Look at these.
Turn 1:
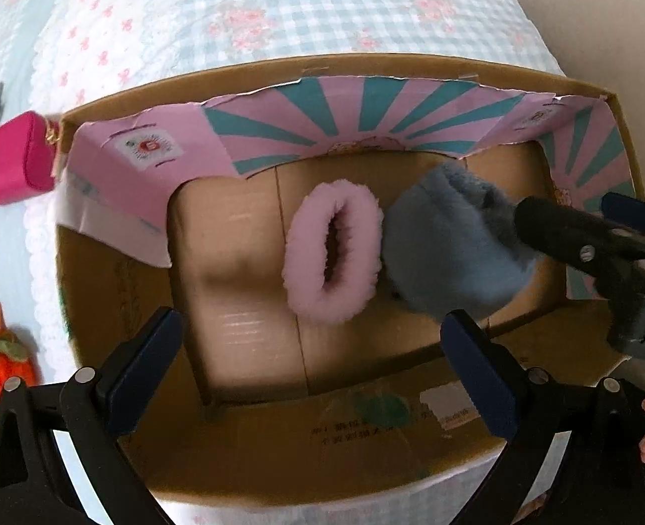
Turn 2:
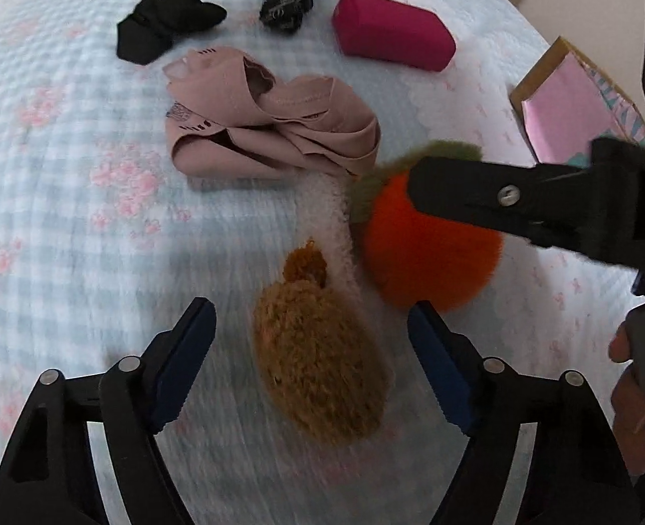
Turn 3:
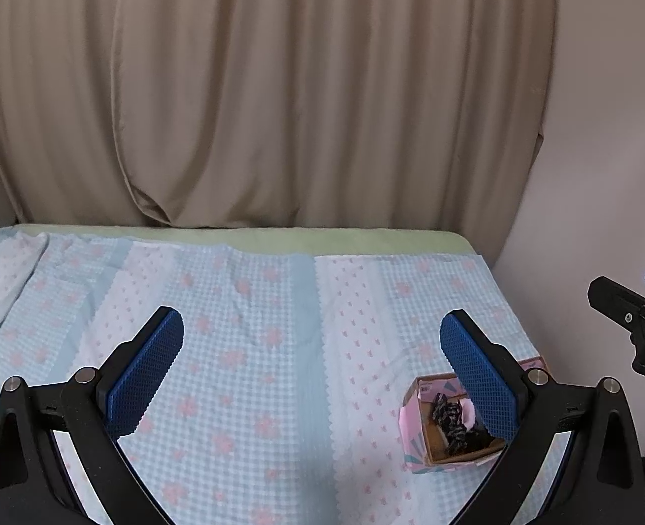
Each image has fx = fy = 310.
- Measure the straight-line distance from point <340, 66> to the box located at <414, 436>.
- 87.2 centimetres.
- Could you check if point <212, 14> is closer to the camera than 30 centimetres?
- Nope.
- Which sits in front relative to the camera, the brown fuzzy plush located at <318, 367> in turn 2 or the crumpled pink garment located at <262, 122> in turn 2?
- The brown fuzzy plush.
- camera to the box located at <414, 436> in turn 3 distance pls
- 50.7 centimetres.
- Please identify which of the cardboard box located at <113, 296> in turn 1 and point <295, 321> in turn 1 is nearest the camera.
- The cardboard box located at <113, 296> in turn 1.
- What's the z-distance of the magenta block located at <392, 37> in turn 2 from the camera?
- 19.8 centimetres.
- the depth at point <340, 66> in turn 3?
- 68.0 centimetres.
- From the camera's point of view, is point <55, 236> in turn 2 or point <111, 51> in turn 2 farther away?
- Point <111, 51> in turn 2.
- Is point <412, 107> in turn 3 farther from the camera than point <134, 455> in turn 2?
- Yep.
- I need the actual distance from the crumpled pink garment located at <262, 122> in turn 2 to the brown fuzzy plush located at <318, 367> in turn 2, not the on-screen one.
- 11.5 centimetres.
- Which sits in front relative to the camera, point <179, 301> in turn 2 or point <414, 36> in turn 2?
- Point <179, 301> in turn 2.
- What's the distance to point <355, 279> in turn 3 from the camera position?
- 91.3 centimetres.
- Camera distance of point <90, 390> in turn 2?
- 6.2 centimetres.
